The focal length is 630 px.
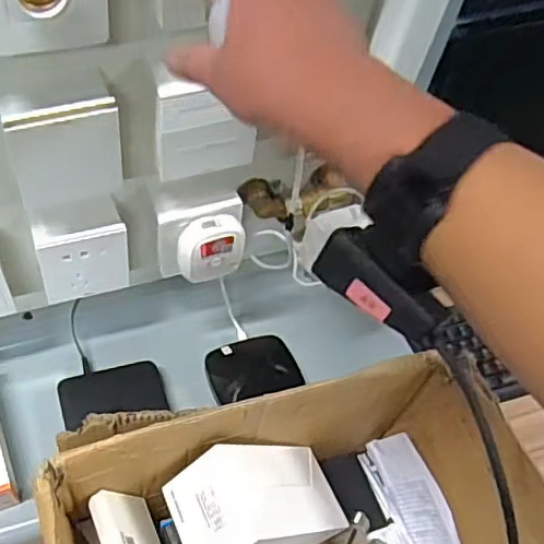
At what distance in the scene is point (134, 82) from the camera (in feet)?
1.840

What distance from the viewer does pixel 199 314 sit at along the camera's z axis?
2.523ft

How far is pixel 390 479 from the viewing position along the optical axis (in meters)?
0.688

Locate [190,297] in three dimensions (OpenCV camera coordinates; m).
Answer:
(-0.101, 0.033, 0.775)

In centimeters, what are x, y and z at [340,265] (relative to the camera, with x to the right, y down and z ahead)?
(3.4, -0.1, 33.8)

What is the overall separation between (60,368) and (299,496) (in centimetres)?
33.6

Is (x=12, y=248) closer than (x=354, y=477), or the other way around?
(x=12, y=248)

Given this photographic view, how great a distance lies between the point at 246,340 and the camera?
0.751 m

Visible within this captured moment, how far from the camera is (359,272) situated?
332 mm

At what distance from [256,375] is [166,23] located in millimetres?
412

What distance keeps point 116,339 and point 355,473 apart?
0.323 metres

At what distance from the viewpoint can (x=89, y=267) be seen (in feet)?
2.071

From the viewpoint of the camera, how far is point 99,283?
64.9 cm

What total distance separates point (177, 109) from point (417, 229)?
0.301 m

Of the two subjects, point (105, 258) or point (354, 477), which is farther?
point (354, 477)

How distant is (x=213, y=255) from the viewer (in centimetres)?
62.5

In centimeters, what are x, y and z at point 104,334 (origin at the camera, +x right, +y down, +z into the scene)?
(-20.4, 7.6, 75.1)

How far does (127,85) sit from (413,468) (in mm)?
457

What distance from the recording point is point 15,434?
653 mm

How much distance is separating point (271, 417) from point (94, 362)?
0.283 metres

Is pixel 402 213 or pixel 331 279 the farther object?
pixel 331 279

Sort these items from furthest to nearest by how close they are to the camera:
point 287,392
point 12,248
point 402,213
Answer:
1. point 12,248
2. point 287,392
3. point 402,213

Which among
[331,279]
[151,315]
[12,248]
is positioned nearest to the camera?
[331,279]
